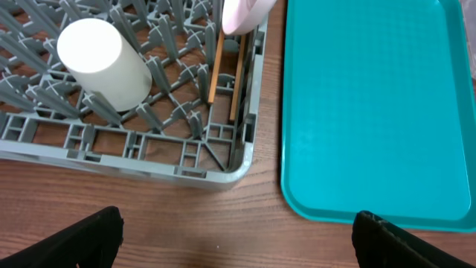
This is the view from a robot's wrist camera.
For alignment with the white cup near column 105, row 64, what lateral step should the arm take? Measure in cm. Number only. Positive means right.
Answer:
-12.2
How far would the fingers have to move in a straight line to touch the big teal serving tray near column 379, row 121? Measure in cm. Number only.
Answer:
34.5
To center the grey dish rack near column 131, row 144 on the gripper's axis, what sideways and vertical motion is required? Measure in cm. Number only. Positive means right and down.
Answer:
-13.4, 7.2
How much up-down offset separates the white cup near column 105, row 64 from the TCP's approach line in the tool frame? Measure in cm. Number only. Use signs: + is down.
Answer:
-3.3
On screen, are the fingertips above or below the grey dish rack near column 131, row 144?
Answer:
below
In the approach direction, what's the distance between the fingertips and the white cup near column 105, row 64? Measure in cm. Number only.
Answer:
15.5
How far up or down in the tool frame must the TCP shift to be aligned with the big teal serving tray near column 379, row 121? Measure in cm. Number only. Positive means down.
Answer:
6.9
